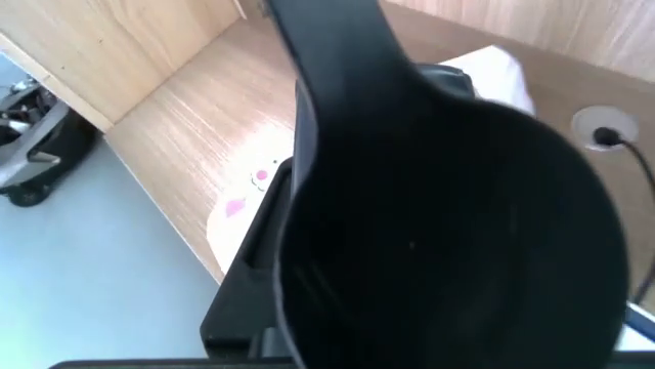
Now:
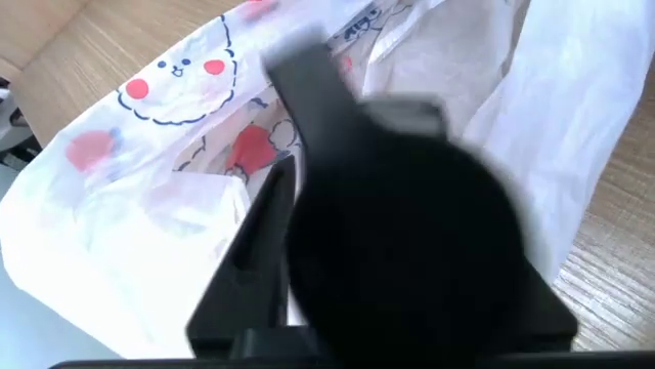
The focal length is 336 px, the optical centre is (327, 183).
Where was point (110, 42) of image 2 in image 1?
[191, 113]
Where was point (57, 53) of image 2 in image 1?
[146, 114]
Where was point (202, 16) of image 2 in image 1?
[264, 106]
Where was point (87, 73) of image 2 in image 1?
[175, 135]
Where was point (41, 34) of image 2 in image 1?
[136, 100]
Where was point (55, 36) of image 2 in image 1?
[145, 101]
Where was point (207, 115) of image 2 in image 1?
hidden
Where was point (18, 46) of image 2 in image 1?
[120, 108]
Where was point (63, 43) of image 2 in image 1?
[150, 107]
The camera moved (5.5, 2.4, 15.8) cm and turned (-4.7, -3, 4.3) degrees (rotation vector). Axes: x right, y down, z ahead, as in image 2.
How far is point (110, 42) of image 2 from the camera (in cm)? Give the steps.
Same point in image 1: (191, 113)
Lens distortion: small
Without the rotation = (191, 113) rotated by (4.7, 3, -4.3) degrees = (203, 95)
Disparity in x = 203 − 110 = 93 px
Pixels from centre = 203 − 327 = -124 px
Depth = (focal length × move right − pixels from centre × move ahead) ÷ disparity = (336 × 5.5 − (-124) × 15.8) ÷ 93 = (1848 − (-1959.2)) ÷ 93 = 3807.2 ÷ 93 = 40.9 cm
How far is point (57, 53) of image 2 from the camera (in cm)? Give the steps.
Same point in image 1: (146, 114)
Lens distortion: small
Without the rotation = (146, 114) rotated by (4.7, 3, -4.3) degrees = (159, 100)
Disparity in x = 159 − 57 = 102 px
Pixels from centre = 159 − 327 = -168 px
Depth = (focal length × move right − pixels from centre × move ahead) ÷ disparity = (336 × 5.5 − (-168) × 15.8) ÷ 102 = (1848 − (-2654.4)) ÷ 102 = 4502.4 ÷ 102 = 44.1 cm
